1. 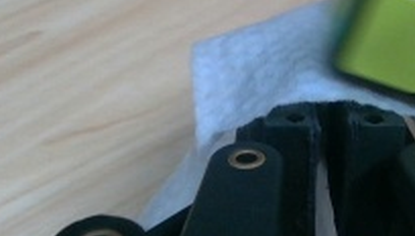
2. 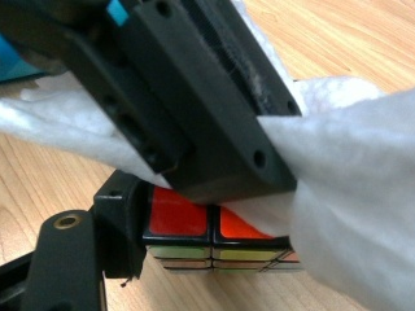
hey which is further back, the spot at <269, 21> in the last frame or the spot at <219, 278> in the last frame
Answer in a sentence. The spot at <269, 21> in the last frame is more distant.
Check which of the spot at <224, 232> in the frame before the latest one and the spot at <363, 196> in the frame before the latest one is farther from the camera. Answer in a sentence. The spot at <363, 196> in the frame before the latest one is the farther one.
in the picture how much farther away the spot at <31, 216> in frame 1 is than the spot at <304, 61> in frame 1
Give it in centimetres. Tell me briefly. About 5.5 cm.
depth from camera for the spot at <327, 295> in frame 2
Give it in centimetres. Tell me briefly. Close to 14.8 cm.
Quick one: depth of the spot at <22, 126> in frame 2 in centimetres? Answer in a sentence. Its depth is about 6.4 cm.
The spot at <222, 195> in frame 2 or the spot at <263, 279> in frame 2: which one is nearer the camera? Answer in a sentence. The spot at <222, 195> in frame 2 is closest.
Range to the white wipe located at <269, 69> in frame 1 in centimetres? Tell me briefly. Looks like 10.6 cm.
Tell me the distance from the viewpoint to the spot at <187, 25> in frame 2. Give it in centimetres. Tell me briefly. Estimated at 3.7 cm.
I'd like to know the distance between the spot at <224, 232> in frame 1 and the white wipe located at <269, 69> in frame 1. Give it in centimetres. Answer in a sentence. That's roughly 4.9 cm.
